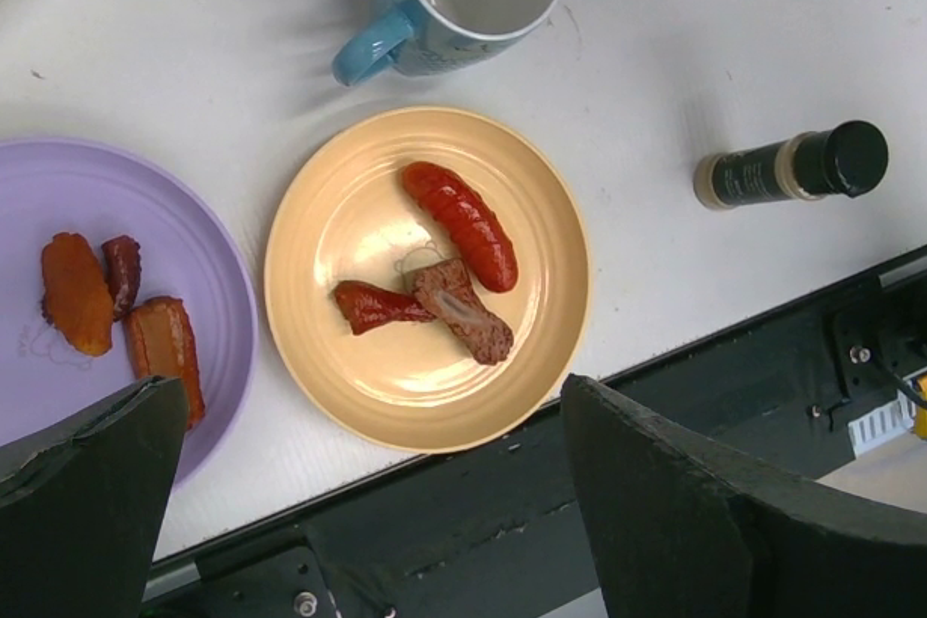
In a horizontally flipped copy of this image, which side of the red sausage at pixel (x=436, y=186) would the black-capped bottle at pixel (x=813, y=166) be on, right or left? Answer: Left.
Which side of centre would the black-capped bottle at pixel (x=813, y=166) appear on in a copy of this photo wrongly mirrored left-to-right once, left or right? Answer: Left.
